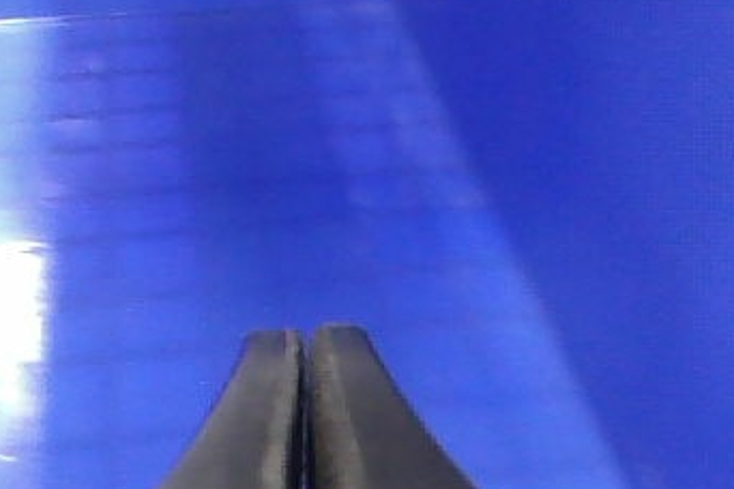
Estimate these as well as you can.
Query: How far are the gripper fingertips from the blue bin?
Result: My estimate: 449 mm.
